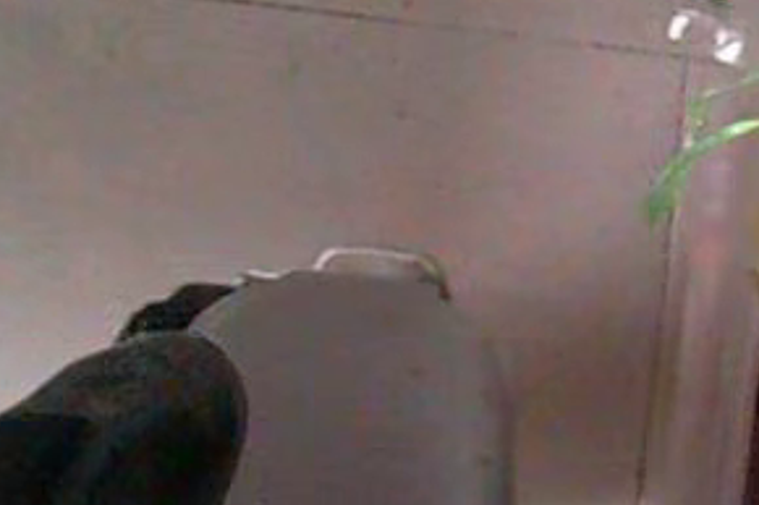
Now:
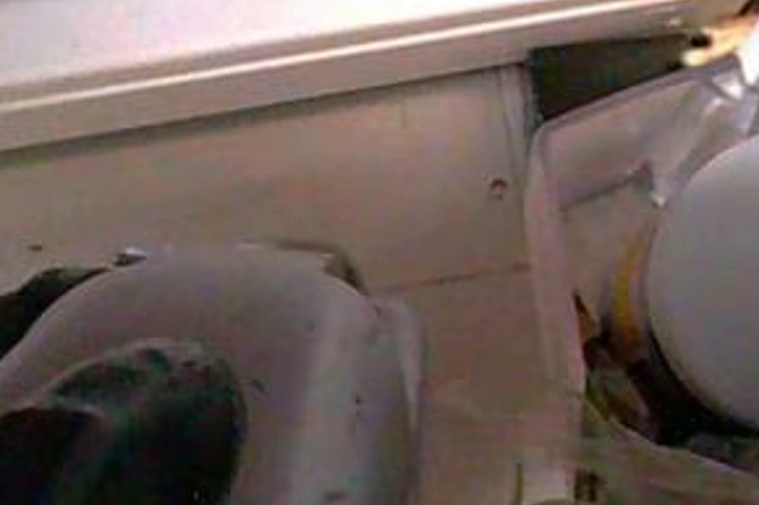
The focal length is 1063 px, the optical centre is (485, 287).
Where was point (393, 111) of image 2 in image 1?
out of view
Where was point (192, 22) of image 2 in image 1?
out of view
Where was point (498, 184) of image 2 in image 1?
out of view
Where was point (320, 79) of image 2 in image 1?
out of view
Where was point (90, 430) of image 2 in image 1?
on the gripper
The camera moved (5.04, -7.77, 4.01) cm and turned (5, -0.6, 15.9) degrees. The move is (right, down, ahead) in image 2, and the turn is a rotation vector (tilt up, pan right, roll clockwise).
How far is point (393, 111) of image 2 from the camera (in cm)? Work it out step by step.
In image 1: out of view, so can't triangulate
Estimated depth ≈ 45.4 cm
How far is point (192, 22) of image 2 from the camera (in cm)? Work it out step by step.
In image 1: out of view, so can't triangulate
Estimated depth ≈ 38.3 cm
